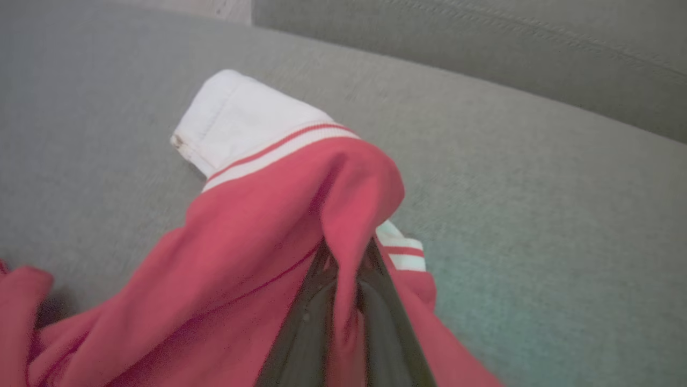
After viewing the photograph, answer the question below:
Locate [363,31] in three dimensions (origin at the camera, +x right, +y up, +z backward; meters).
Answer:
(0.019, 0.183, -0.261)

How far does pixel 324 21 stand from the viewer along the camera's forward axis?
0.264 meters

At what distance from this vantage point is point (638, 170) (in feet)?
0.498

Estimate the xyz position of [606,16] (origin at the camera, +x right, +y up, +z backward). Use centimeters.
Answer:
(22.7, 17.2, -21.2)

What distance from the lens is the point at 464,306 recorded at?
0.394ft

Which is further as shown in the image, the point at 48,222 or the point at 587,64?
the point at 587,64

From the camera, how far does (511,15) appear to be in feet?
0.747

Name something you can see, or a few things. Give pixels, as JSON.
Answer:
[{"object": "garment", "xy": [300, 214]}]

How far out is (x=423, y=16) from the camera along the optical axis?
0.242 metres

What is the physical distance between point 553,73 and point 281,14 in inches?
10.85

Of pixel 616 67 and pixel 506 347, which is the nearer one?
pixel 506 347

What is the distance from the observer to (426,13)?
24.1 cm

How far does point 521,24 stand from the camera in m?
0.228

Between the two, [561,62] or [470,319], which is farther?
[561,62]

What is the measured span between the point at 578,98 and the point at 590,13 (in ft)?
0.232

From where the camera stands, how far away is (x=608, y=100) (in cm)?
23.9

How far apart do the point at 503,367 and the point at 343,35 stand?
0.301 meters

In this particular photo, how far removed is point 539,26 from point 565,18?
2.2 centimetres
